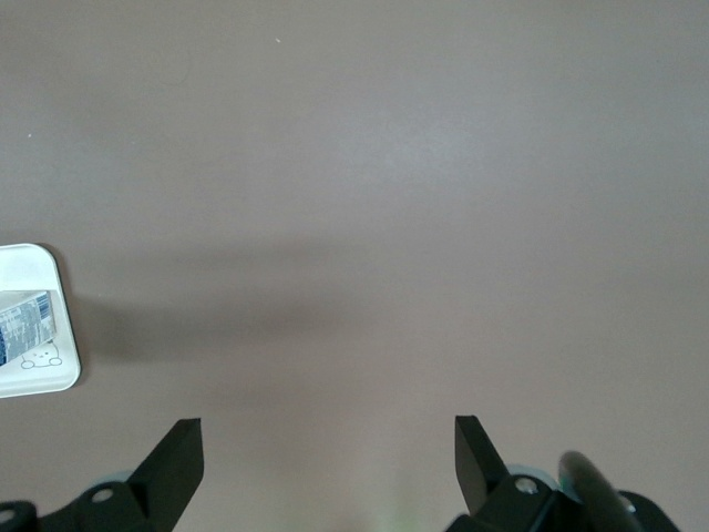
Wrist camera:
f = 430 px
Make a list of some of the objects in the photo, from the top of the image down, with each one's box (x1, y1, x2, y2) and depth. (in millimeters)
white plastic tray: [0, 244, 81, 398], 624 mm
white blue box: [0, 291, 55, 366], 558 mm

